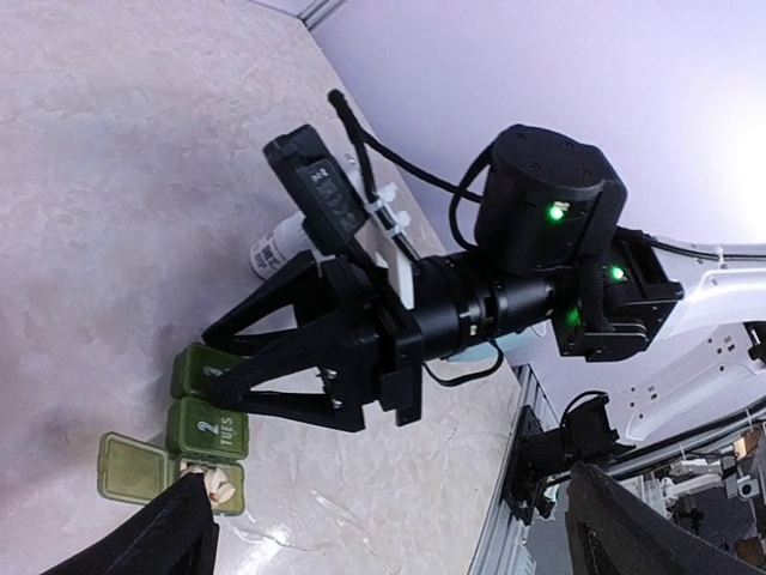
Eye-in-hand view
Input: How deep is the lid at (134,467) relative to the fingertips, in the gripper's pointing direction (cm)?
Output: 3.7 cm
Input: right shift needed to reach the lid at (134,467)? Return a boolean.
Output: False
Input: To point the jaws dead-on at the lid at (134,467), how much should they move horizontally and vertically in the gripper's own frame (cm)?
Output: 10.8 cm to the left, then 4.7 cm down
